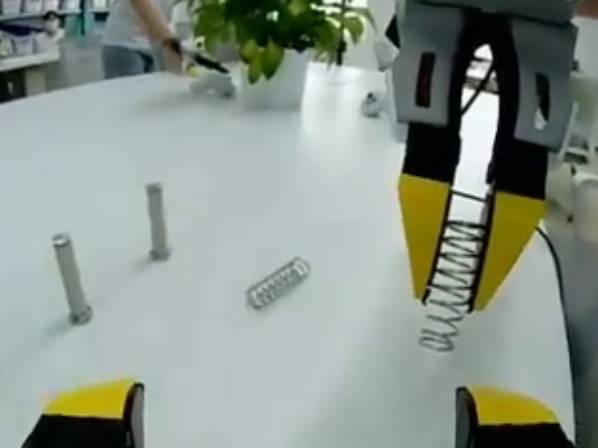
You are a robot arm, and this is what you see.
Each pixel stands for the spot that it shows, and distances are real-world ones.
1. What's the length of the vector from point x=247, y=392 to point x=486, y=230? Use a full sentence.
The Euclidean distance from point x=247, y=392 to point x=486, y=230 measures 5.5 inches.
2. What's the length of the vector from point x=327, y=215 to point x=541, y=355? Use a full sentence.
The Euclidean distance from point x=327, y=215 to point x=541, y=355 measures 9.2 inches.
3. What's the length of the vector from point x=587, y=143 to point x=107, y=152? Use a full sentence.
The Euclidean distance from point x=587, y=143 to point x=107, y=152 measures 106.6 inches.
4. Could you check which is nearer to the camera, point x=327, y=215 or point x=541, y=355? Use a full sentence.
Comparing point x=327, y=215 and point x=541, y=355, the smaller distance from the camera belongs to point x=541, y=355.
